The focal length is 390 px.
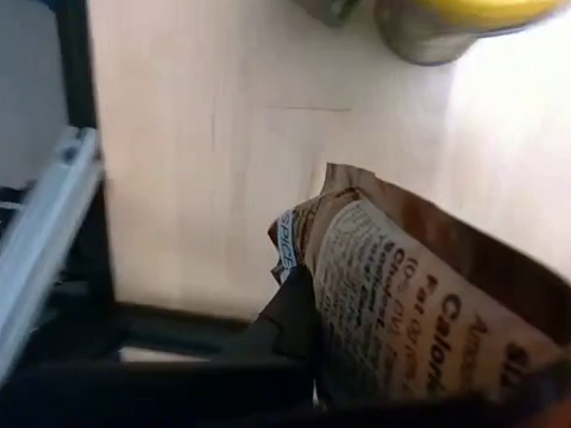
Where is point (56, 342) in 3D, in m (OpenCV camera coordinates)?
(-0.128, 0.072, 0.220)

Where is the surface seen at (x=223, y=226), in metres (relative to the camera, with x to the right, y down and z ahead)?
(-0.036, 0.007, 0.225)

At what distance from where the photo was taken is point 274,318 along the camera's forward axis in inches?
2.88

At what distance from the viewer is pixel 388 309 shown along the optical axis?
0.06m

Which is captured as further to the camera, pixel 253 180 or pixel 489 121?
pixel 253 180

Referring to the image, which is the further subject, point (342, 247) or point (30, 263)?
point (30, 263)

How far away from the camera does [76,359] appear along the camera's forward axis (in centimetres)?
22.0

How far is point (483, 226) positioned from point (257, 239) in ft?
0.40

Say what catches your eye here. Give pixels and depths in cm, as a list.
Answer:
- brown packet [435,310]: 5.6 cm

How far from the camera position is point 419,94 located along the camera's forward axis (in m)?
0.18

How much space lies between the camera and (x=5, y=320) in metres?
0.19

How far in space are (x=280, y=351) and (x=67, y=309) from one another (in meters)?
0.23

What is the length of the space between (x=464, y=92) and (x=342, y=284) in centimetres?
14.4

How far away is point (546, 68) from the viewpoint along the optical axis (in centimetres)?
16.9

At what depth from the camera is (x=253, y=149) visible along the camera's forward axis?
0.21m

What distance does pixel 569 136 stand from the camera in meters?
0.17

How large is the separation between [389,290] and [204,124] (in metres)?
0.17

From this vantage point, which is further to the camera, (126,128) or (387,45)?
(126,128)
